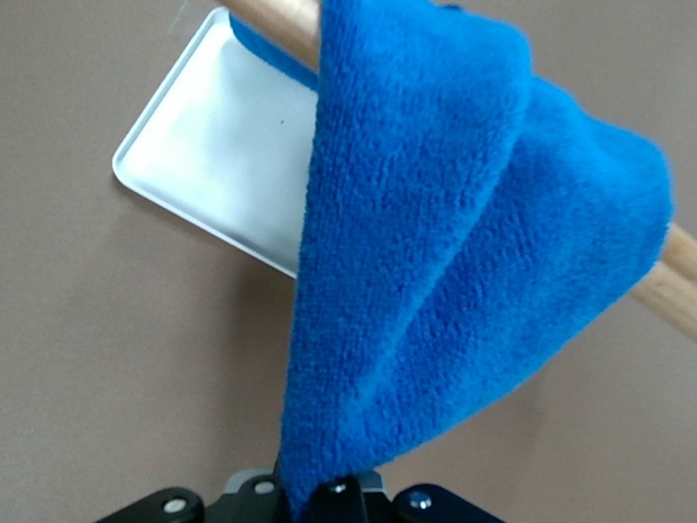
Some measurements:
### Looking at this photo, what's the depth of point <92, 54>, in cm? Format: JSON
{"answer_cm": 23.3}

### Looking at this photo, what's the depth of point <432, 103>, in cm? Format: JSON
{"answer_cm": 12.2}

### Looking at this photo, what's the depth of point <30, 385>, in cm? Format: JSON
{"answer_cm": 20.8}

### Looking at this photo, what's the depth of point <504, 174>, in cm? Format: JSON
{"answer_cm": 12.9}

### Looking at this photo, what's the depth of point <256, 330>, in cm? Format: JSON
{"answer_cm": 24.3}

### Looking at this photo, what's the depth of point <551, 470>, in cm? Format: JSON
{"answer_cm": 28.9}

